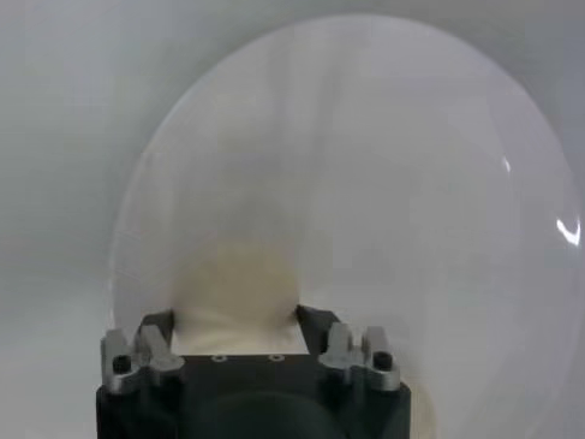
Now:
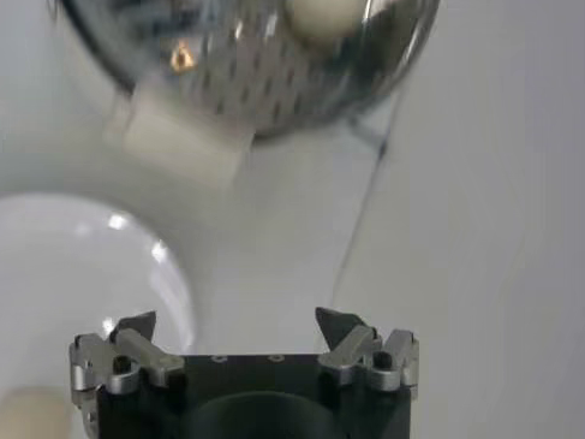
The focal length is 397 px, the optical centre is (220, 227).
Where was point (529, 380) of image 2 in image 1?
out of view
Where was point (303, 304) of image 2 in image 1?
out of view
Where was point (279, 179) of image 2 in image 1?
out of view
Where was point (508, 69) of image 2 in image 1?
out of view
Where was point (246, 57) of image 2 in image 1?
out of view
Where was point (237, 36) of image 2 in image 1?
out of view
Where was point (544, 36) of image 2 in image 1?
out of view
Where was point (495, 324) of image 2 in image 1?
out of view
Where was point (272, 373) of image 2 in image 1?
on the gripper
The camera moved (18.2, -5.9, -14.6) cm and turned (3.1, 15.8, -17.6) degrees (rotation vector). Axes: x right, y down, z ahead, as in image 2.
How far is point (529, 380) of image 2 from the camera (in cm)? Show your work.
Match in image 1: out of view, so can't triangulate
Estimated depth ≈ 78.7 cm
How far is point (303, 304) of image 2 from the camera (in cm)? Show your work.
Match in image 1: out of view, so can't triangulate
Estimated depth ≈ 54.9 cm
